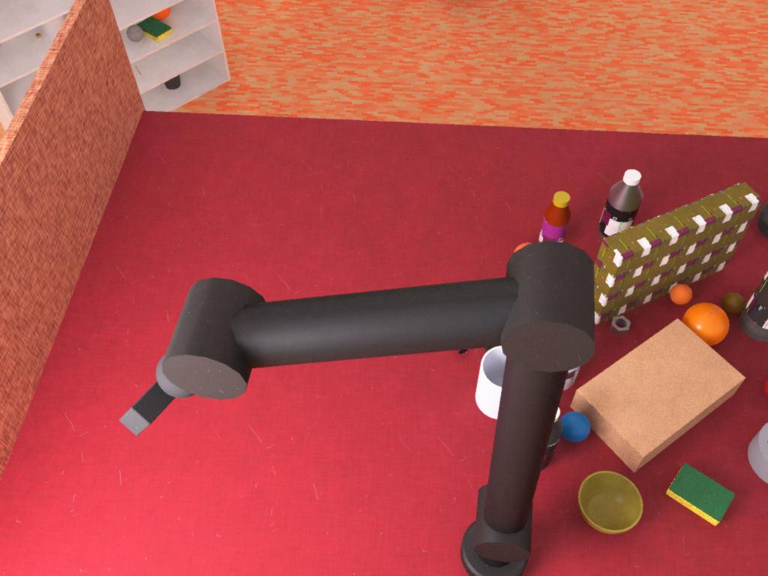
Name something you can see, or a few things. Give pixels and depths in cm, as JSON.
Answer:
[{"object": "box", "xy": [656, 394], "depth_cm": 130.4}]

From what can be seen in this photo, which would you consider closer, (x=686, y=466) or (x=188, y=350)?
(x=188, y=350)

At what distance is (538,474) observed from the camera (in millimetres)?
915

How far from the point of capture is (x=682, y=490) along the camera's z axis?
1243 millimetres

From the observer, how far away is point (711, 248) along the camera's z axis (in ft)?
4.70

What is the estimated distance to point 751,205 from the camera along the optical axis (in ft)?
4.49

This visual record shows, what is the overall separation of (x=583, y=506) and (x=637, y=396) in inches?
8.18

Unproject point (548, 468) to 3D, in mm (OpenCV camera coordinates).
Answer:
(272, 298, 1293)

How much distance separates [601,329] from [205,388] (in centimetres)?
93.1

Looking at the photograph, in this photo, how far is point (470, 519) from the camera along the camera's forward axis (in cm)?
124.3

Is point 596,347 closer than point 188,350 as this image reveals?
No

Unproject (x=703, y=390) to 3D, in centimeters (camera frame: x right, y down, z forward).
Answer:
(53.5, 17.1, 130.8)

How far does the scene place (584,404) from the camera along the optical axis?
1.31 meters

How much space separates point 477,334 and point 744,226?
3.169ft

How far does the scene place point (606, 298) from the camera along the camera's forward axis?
4.563ft

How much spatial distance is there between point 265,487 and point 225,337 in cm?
65.7

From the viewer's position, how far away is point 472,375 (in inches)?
55.08

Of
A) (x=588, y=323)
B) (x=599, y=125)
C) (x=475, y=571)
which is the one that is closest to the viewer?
(x=588, y=323)
